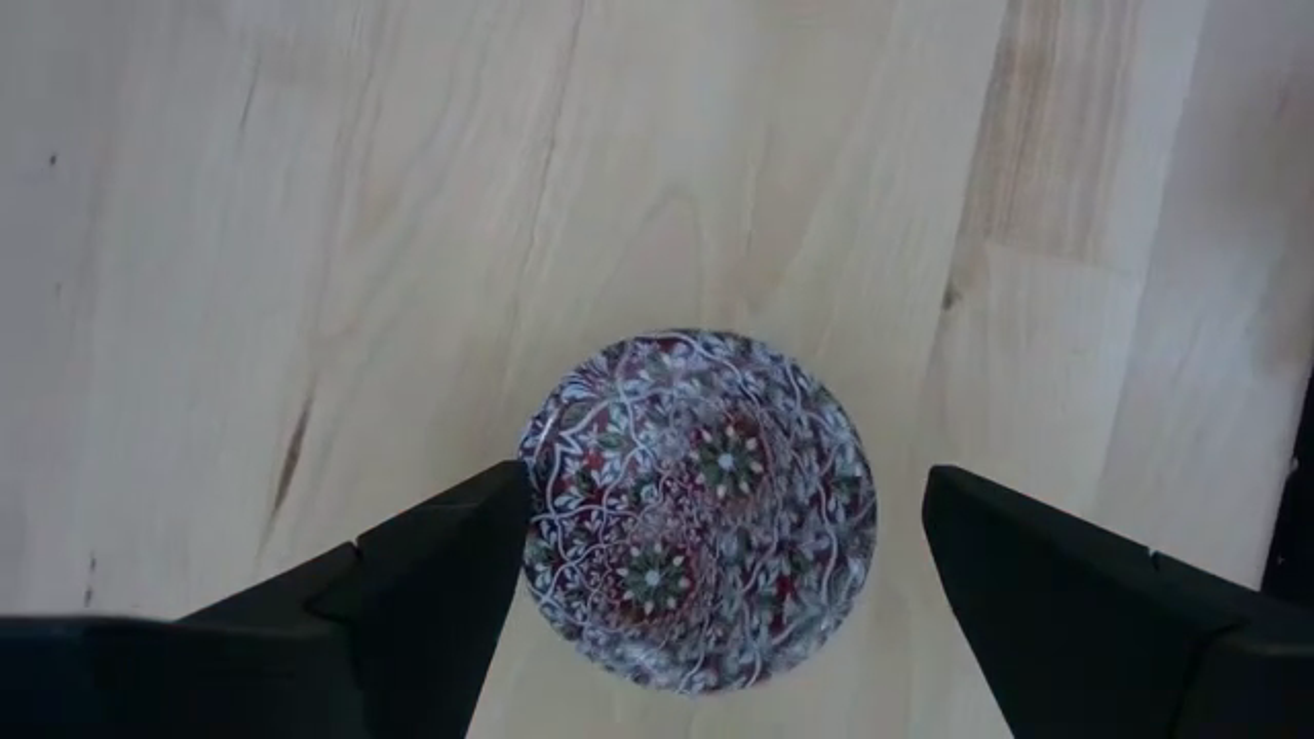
**How wide must the gripper open to fit around the round red floral-patterned tin? Answer in millimeters.**
approx. 55 mm

**The round red floral-patterned tin — depth? Answer in millimeters.**
approx. 101 mm

